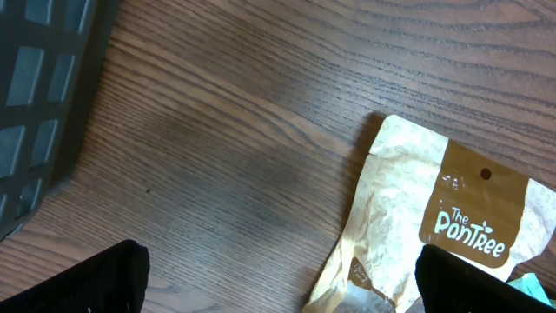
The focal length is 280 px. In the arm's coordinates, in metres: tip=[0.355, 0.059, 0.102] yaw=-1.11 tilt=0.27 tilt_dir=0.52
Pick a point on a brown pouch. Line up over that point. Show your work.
Brown pouch: at (440, 198)
Spot straight below the gripper: (280, 176)
Gap right in the image: about 0.099 m
Gap up in the image: about -0.005 m
Image right, in the arm's axes = (cos(yaw), sin(yaw)) = (cos(-1.11), sin(-1.11)) = (0.445, -0.896)
Image up, in the arm's axes = (-sin(yaw), cos(yaw)) = (0.896, 0.445)
Move = gap right * image right + gap up * image up = 0.099 * (0.445, -0.896) + (-0.005) * (0.896, 0.445) = (0.040, -0.091) m
Target = tip + move = (0.355, 0.059) + (0.040, -0.091) = (0.395, -0.032) m
Length of the move = sqrt(0.040^2 + (-0.091)^2) = 0.099 m
Lined up to begin with (within 0.02 m)? 0.099 >= 0.02, so no
